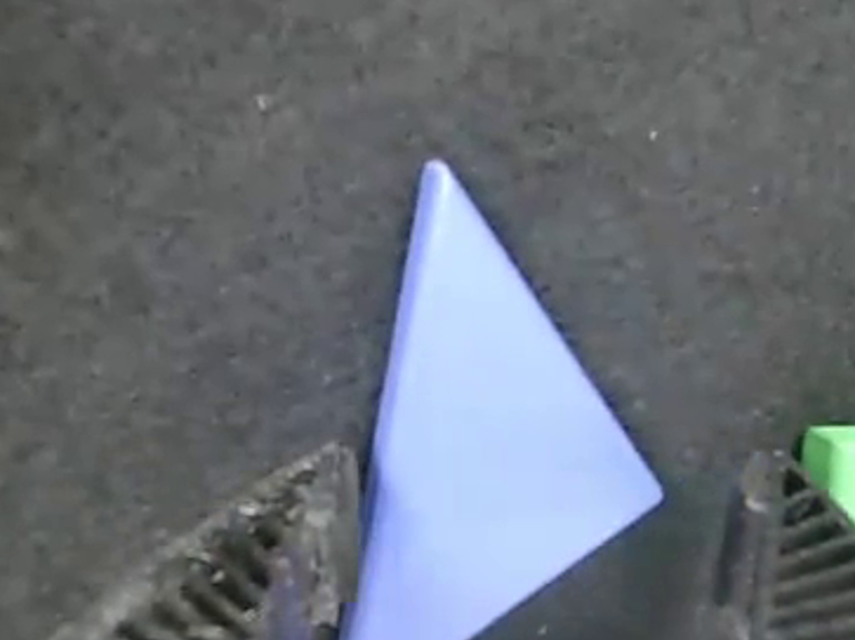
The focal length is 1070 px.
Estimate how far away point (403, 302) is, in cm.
12.6
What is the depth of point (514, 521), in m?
0.133
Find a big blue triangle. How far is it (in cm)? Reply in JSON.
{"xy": [505, 474], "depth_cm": 13.1}
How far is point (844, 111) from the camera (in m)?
0.133
